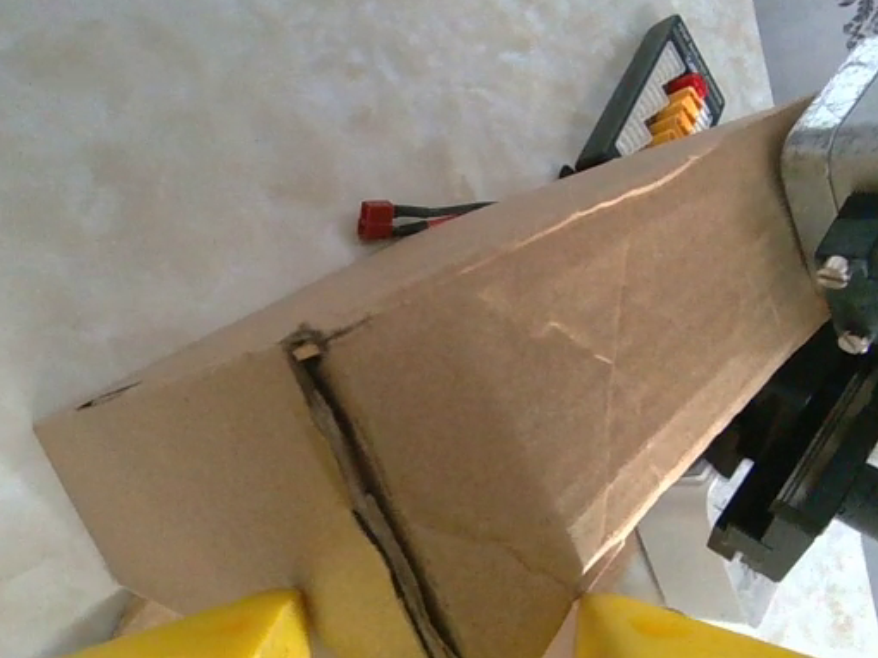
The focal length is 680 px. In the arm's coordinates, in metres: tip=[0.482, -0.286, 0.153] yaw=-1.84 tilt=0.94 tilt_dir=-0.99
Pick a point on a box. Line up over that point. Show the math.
Box: at (422, 441)
Going straight down, the gripper lands at: (442, 625)
Gap right in the image ~ -0.015 m
Gap up in the image ~ 0.023 m
Image right, in the arm's axes = (cos(yaw), sin(yaw)) = (cos(-1.84), sin(-1.84)) = (-0.266, -0.964)
Image up, in the arm's axes = (-sin(yaw), cos(yaw)) = (0.964, -0.266)
Move = gap right * image right + gap up * image up = -0.015 * (-0.266, -0.964) + 0.023 * (0.964, -0.266) = (0.026, 0.008) m
Target = tip + move = (0.482, -0.286) + (0.026, 0.008) = (0.508, -0.278) m
Length of the move = sqrt(0.026**2 + 0.008**2) = 0.027 m
Lined up before moving (within 0.02 m)? 0.027 >= 0.02, so no
